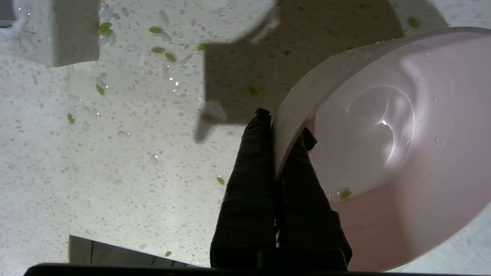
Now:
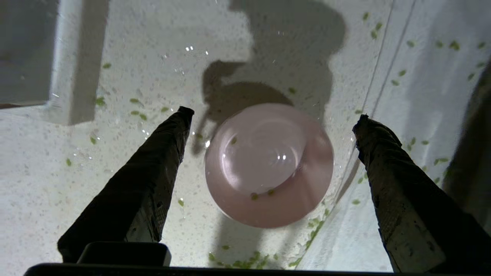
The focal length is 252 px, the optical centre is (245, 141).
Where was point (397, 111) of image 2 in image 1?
out of view
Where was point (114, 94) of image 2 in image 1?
[126, 18]
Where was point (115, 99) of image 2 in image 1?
[127, 27]
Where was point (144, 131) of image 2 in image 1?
[172, 79]
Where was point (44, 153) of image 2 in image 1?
[37, 104]
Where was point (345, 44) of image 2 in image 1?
out of view
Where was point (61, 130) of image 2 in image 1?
[55, 73]
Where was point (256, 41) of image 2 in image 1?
out of view
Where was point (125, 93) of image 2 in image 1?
[142, 17]
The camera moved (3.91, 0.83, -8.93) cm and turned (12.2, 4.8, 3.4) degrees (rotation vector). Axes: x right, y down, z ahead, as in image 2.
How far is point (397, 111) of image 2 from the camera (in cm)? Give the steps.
Same point in image 1: out of view, so can't triangulate
Depth by eye: about 26.4 cm
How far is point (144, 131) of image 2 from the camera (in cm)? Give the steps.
Same point in image 1: (172, 79)
Lens distortion: small
With the camera's turn undone = (172, 79) rotated by (-12.2, -4.8, -3.4) degrees = (149, 138)
Parallax in y = 138 - 131 = 7 px, too small to triangulate
Depth by eye: about 27.2 cm
